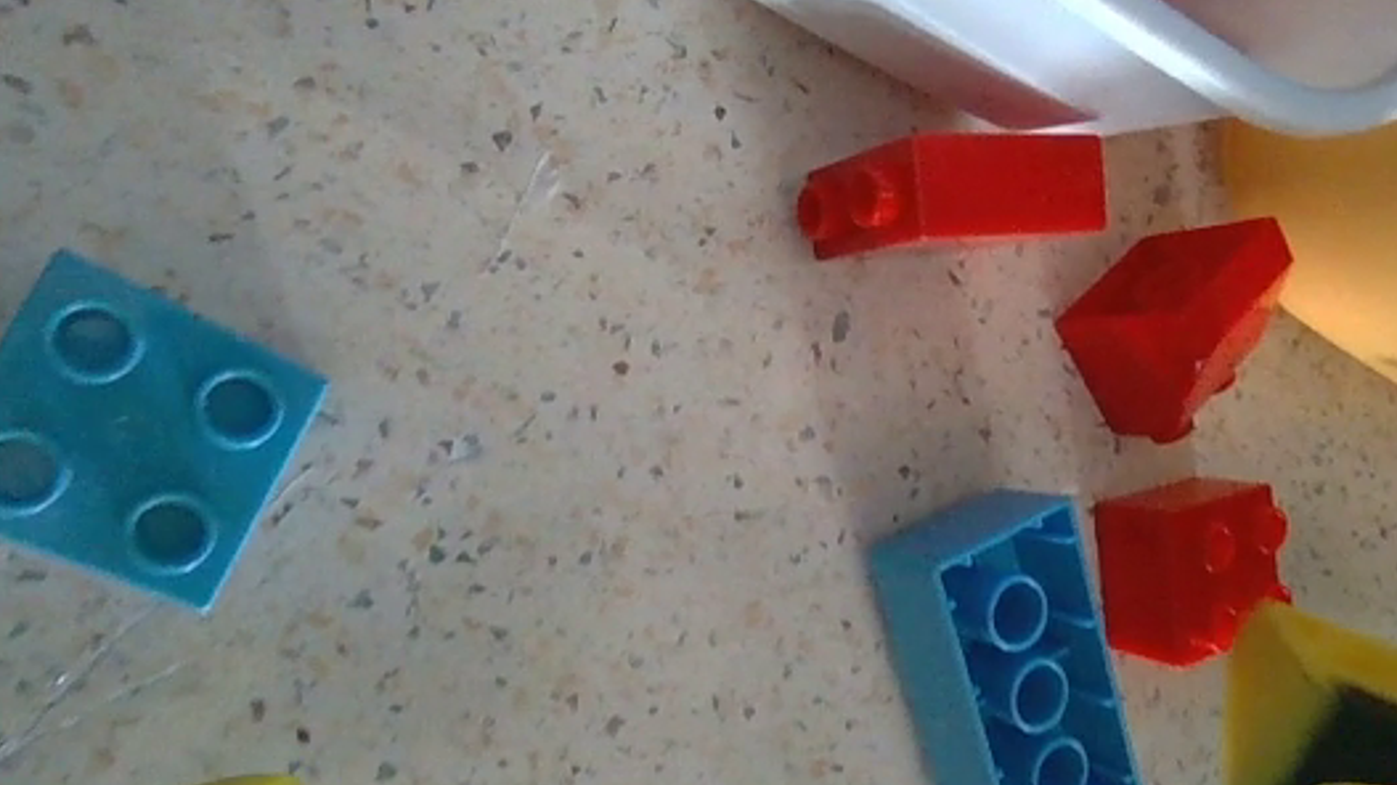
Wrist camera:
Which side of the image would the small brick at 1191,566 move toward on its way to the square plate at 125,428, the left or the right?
left
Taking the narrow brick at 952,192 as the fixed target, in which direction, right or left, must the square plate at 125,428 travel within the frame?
right
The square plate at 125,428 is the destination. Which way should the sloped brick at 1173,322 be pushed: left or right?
left
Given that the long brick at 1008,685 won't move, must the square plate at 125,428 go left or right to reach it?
right
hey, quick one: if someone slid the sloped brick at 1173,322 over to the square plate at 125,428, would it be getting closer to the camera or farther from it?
closer
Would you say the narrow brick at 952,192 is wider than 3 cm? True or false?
false
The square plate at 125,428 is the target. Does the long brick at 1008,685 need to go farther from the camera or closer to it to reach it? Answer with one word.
closer
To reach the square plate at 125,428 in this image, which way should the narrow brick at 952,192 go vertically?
down
